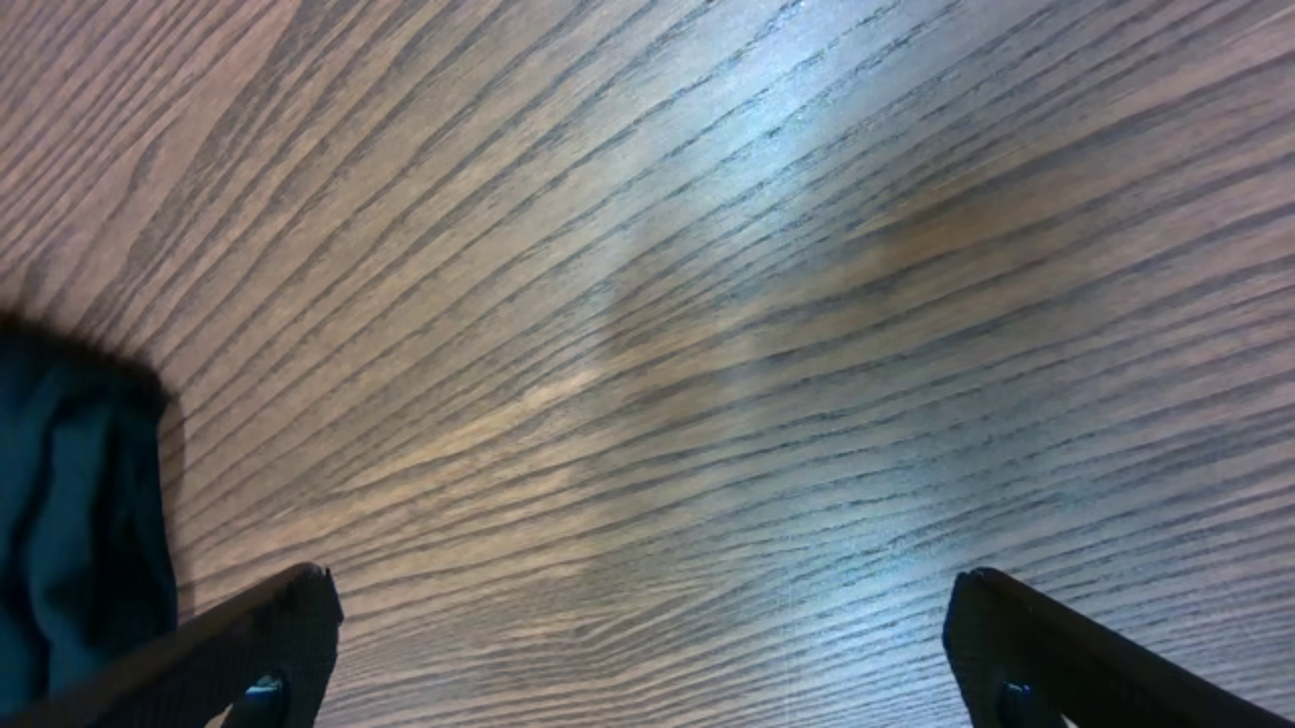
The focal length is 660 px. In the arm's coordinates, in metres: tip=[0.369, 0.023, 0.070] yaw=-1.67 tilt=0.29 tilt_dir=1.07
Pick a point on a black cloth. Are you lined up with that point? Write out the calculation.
Black cloth: at (88, 579)
Spot straight below the gripper: (727, 404)
Gap right in the picture ≈ -0.258 m
Gap up in the picture ≈ -0.107 m
Picture right, in the arm's axes = (cos(yaw), sin(yaw)) = (cos(-1.67), sin(-1.67)) = (-0.099, -0.995)
Picture up, in the arm's axes = (-sin(yaw), cos(yaw)) = (0.995, -0.099)
Move = gap right × picture right + gap up × picture up = -0.258 × (-0.099, -0.995) + (-0.107) × (0.995, -0.099) = (-0.081, 0.267) m
Target = tip + move = (0.369, 0.023) + (-0.081, 0.267) = (0.288, 0.290) m
Length of the move = √((-0.081)² + 0.267²) = 0.279 m
Lined up (within 0.02 m)? 0.279 ≥ 0.02, so no
